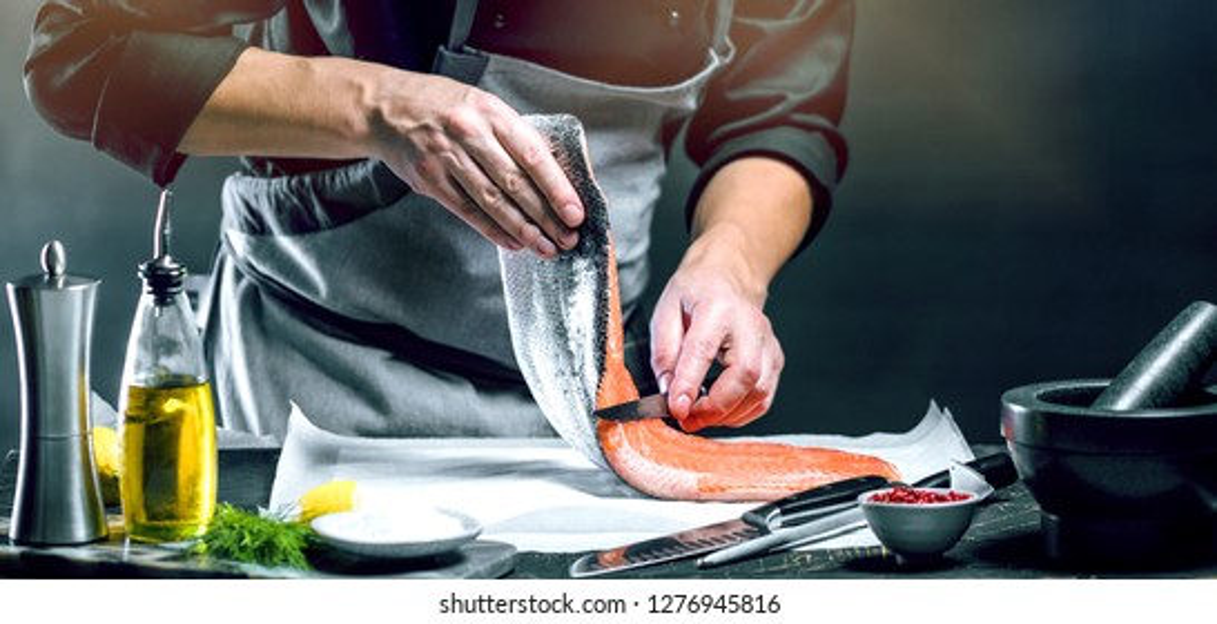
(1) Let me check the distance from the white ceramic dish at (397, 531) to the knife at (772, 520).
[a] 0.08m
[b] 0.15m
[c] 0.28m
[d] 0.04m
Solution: [c] 0.28m
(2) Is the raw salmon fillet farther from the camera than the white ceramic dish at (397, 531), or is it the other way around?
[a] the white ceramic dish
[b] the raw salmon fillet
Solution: [b] the raw salmon fillet
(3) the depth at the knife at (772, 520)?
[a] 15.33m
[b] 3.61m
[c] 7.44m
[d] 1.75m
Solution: [d] 1.75m
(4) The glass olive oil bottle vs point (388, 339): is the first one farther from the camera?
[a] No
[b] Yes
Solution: [a] No
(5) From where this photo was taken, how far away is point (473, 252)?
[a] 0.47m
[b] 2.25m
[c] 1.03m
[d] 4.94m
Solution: [b] 2.25m
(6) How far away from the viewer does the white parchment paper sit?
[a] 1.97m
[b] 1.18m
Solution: [a] 1.97m
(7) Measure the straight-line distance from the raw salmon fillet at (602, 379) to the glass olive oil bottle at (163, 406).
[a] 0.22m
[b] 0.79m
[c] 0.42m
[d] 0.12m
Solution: [c] 0.42m
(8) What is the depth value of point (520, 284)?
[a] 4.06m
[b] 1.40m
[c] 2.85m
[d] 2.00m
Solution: [d] 2.00m
